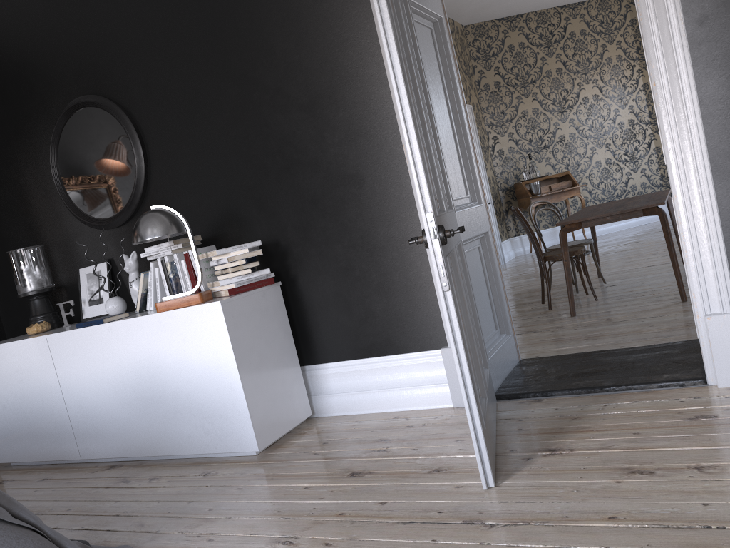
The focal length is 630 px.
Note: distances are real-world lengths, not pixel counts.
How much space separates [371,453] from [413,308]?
2.83ft

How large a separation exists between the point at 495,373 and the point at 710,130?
5.37ft

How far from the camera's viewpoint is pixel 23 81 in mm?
4626

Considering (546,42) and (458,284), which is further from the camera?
(546,42)

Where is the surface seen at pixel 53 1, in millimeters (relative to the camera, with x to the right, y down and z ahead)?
(-2142, -1960, 4342)

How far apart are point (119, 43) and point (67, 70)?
0.54m

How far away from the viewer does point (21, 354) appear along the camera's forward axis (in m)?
4.18

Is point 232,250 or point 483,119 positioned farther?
point 483,119

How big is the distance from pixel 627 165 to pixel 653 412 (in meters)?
9.12

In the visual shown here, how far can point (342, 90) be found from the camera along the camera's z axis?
3501mm

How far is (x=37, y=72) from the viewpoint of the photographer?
454 centimetres

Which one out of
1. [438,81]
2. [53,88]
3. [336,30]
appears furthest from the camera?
[53,88]

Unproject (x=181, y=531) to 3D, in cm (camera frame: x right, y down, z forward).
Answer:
(-79, 105, 271)

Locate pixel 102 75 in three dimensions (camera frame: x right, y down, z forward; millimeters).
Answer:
(-1775, -1427, 4271)

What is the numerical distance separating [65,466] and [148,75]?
2.63 metres

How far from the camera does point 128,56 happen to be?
13.6ft

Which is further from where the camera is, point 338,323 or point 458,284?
point 338,323

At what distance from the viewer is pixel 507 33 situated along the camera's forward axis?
10.5m

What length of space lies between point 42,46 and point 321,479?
366 cm

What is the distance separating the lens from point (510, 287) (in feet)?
24.3

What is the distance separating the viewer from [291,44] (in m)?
3.59

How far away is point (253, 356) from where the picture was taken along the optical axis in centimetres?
349

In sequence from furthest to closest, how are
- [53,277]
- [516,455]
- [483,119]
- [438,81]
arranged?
[483,119], [53,277], [438,81], [516,455]
